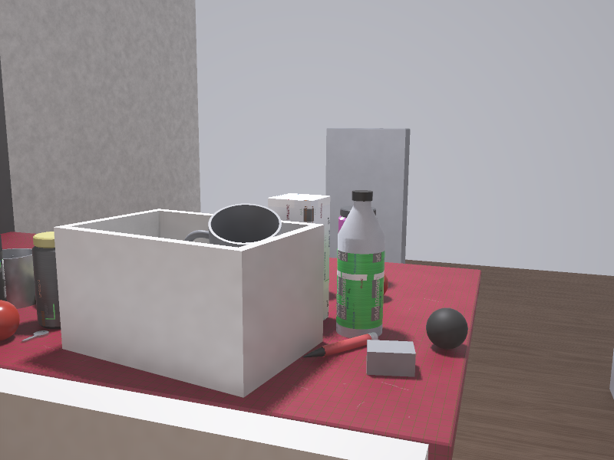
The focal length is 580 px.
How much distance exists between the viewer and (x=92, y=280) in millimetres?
742

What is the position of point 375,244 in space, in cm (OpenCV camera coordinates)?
(9.7, 2.0, 81.5)

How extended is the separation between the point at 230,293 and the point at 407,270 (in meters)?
0.674

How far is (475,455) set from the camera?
2148 mm

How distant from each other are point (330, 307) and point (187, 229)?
27.5 centimetres

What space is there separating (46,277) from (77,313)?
4.71 inches

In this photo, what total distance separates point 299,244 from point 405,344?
186 mm

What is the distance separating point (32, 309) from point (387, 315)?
23.23 inches

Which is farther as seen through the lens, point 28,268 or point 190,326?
point 28,268

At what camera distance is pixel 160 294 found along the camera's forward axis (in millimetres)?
689

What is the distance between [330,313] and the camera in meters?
0.951

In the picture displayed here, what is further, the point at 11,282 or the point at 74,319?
the point at 11,282

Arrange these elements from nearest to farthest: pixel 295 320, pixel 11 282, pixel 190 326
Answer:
pixel 190 326
pixel 295 320
pixel 11 282

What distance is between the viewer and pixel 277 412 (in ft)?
2.034

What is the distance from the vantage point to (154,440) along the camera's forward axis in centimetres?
23.6

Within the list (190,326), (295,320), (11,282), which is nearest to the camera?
(190,326)

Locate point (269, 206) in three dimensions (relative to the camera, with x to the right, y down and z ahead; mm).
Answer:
(-56, -35, 868)

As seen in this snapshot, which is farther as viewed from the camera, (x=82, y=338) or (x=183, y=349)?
(x=82, y=338)

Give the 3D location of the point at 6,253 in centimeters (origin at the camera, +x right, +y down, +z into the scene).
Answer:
(-53.0, 4.1, 101.6)

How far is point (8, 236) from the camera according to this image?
158.6 centimetres

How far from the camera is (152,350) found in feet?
2.329

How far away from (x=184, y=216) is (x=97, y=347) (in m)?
0.239

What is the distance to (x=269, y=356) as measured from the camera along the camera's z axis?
69.4 cm
